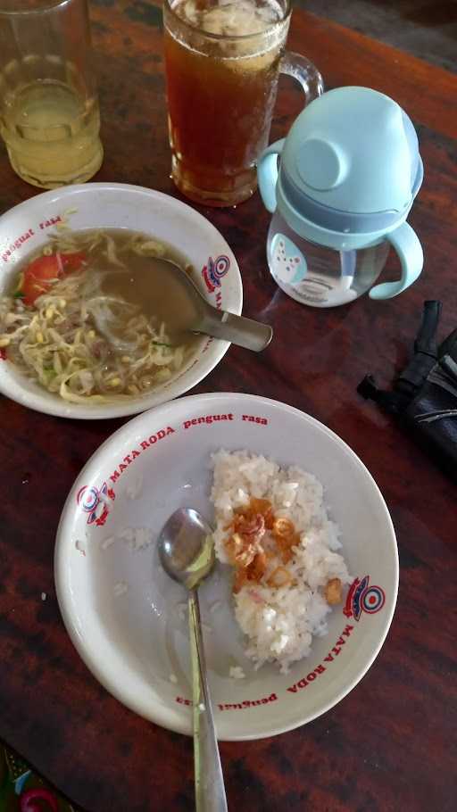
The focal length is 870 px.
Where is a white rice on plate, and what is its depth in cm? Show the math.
Location: (305, 564)
Opposite edges: (261, 457), (300, 658)
Apparent size = √((300 - 261)² + (658 - 457)²) = 205 px
Actual size ≈ 12.1 cm
Distance from the camera = focal length · actual size / apparent size = 870 · 12.1 / 205 = 51.4 cm
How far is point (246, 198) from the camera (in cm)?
66.3
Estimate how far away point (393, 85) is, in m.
0.76
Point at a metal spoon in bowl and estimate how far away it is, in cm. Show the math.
Location: (180, 309)
Opposite edges: (103, 285), (271, 335)
Apparent size = √((271 - 103)² + (335 - 285)²) = 175 px
Actual size ≈ 12.1 cm
Distance from the camera = focal length · actual size / apparent size = 870 · 12.1 / 175 = 60.2 cm
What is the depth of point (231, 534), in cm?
52.0
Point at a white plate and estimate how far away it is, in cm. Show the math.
Location: (154, 601)
Opposite edges: (106, 441), (331, 706)
Apparent size = √((331 - 106)² + (706 - 441)²) = 348 px
Actual size ≈ 20.0 cm
Distance from the camera = focal length · actual size / apparent size = 870 · 20.0 / 348 = 50.0 cm
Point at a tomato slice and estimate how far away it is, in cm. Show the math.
Location: (47, 273)
Opposite edges: (21, 292), (80, 252)
Apparent size = √((80 - 21)² + (292 - 252)²) = 71 px
Actual size ≈ 5.0 cm
Distance from the camera = focal length · actual size / apparent size = 870 · 5.0 / 71 = 61.3 cm
